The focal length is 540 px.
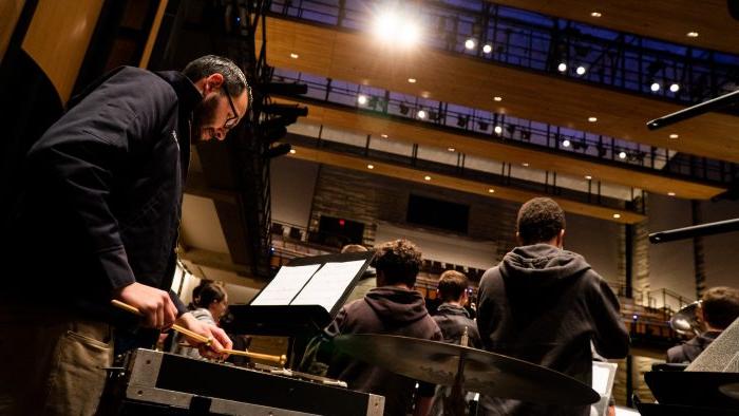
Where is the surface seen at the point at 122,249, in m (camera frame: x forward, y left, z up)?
(1.22, 0.55, -0.09)

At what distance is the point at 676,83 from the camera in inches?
471

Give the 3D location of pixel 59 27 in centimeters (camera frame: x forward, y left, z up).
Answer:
(209, 119, 69)

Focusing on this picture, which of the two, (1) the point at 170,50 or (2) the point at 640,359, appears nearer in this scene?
(1) the point at 170,50

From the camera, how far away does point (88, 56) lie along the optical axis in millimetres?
2418

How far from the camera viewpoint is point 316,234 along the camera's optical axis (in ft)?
51.7

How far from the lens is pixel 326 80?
1530 cm

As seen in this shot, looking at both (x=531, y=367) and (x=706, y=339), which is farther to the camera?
(x=706, y=339)

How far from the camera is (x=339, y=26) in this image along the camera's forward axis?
9344 millimetres

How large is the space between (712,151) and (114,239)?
41.2 feet

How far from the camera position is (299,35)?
389 inches

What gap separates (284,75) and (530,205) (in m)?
13.9

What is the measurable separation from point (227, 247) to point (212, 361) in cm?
1055

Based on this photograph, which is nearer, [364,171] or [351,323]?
[351,323]

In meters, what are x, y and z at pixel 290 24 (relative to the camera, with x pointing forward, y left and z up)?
(9.56, 1.38, 3.22)

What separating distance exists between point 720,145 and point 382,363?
11.5 meters

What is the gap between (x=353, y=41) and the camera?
9.63 metres

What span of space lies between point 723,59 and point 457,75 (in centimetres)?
846

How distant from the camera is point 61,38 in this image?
2.13 m

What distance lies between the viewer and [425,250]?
16.6 m

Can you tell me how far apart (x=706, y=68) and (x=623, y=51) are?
2825 mm

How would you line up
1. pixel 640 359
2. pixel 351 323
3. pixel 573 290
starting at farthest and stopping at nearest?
pixel 640 359, pixel 351 323, pixel 573 290

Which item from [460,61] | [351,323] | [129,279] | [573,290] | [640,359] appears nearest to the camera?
[129,279]
